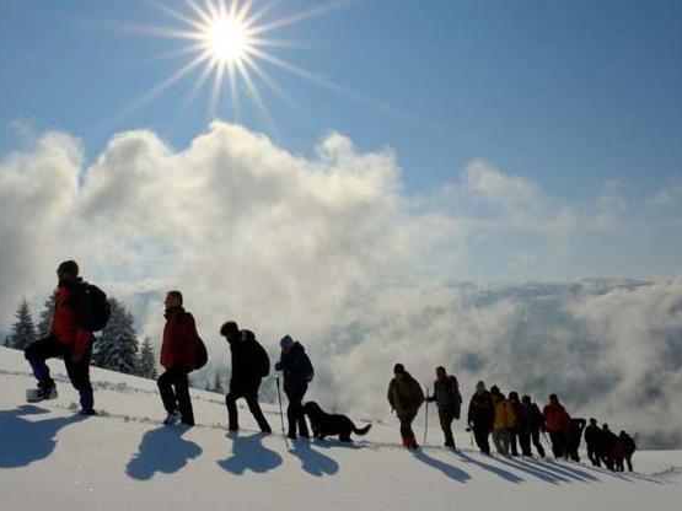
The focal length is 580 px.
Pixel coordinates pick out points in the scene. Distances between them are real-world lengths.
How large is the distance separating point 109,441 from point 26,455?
1408 millimetres

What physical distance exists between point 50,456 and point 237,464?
2434 millimetres

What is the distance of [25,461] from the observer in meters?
6.06

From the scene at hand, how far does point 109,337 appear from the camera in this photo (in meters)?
54.7

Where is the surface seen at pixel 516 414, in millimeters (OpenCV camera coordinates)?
(6149, 5597, 20773)

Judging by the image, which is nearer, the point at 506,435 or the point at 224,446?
the point at 224,446

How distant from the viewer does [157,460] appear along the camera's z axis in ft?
23.6

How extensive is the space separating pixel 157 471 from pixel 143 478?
396 mm

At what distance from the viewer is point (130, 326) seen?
2227 inches

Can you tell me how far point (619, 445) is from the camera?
2684cm

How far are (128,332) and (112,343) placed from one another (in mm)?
1857

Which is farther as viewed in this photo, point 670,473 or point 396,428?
point 670,473

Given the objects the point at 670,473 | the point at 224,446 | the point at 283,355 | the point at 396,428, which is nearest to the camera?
the point at 224,446

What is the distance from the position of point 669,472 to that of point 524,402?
1714 centimetres

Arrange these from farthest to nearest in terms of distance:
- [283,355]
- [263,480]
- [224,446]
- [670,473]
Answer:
[670,473] > [283,355] > [224,446] > [263,480]

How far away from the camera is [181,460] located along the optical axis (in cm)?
747

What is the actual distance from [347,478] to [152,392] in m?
13.3

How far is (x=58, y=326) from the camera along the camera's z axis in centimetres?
921

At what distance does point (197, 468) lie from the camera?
284 inches

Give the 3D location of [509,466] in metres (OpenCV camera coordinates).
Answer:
(3.95, 4.97, 13.93)

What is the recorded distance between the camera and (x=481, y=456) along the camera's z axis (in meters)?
15.2

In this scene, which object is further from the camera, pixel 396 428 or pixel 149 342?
pixel 149 342

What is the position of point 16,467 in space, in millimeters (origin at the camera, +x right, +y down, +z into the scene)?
(-3321, 2171, 5803)
